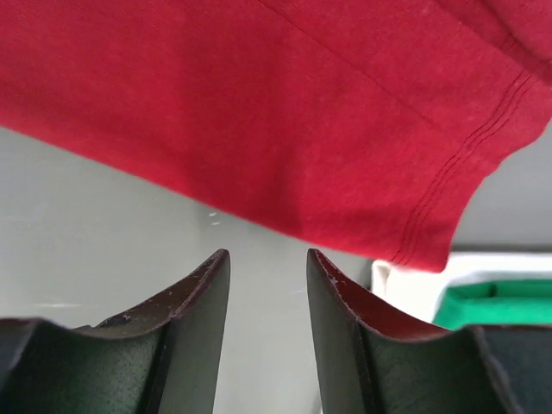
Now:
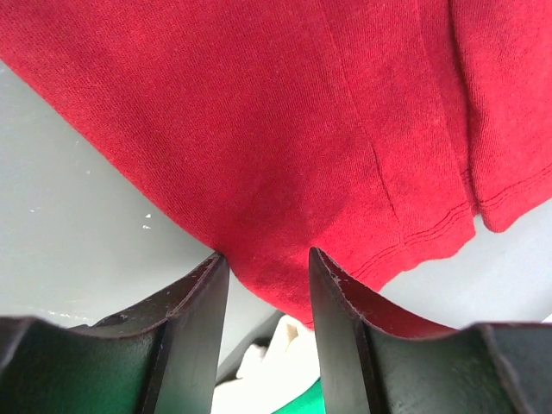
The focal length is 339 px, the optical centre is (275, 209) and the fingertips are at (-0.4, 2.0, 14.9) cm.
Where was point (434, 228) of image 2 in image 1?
[493, 118]
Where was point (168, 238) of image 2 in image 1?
[236, 226]
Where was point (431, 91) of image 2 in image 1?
out of view
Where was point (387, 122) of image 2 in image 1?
[368, 42]
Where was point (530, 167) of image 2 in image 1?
out of view
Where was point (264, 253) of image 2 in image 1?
[318, 211]
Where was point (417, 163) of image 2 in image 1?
[431, 61]
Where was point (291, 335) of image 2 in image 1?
[385, 274]
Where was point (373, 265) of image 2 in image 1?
[442, 182]
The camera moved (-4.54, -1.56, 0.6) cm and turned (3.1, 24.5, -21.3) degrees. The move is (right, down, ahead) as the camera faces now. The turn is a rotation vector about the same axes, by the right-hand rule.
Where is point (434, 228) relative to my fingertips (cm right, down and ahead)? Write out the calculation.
Match in image 1: (493, 118)
Lens distortion: small
Without the rotation = (493, 118) rotated by (-3.1, -24.5, 21.3) degrees = (337, 197)
Parallax in x = 337 − 434 = -97 px
Pixels from centre = 337 − 275 = 62 px
Depth = (focal length × move right − pixels from centre × move ahead) / parallax = (339 × (-4.54) − 62 × 0.6) / (-97) = (-1539.06 − 37.2) / (-97) = -1576.26 / (-97) = 16.3 cm
Right of the camera = (x − centre x) × depth / focal length = (434 − 275) × 16.3 / 339 = 7.6 cm
Down from the camera = (y − centre y) × depth / focal length = (228 − 209) × 16.3 / 339 = 0.9 cm
Offset = (right, down, depth) − fingertips = (7.6, 0.9, 16.3) − (-0.4, 2.0, 14.9) = (8.0, -1.1, 1.4) cm
Would closing now pinch that exact spot? no
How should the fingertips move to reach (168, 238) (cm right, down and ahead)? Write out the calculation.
Match in image 1: (236, 226)
Lens distortion: small
Without the rotation = (236, 226) rotated by (-3.1, -24.5, 21.3) degrees = (66, 201)
Parallax in x = 66 − 168 = -102 px
Pixels from centre = 66 − 275 = -209 px
Depth = (focal length × move right − pixels from centre × move ahead) / parallax = (339 × (-4.54) − (-209) × 0.6) / (-102) = (-1539.06 − (-125.4)) / (-102) = -1413.66 / (-102) = 13.9 cm
Right of the camera = (x − centre x) × depth / focal length = (168 − 275) × 13.9 / 339 = -4.4 cm
Down from the camera = (y − centre y) × depth / focal length = (238 − 209) × 13.9 / 339 = 1.2 cm
Offset = (right, down, depth) − fingertips = (-4.4, 1.2, 13.9) − (-0.4, 2.0, 14.9) = (-4.0, -0.8, -1.0) cm
Would closing now pinch that exact spot? maybe
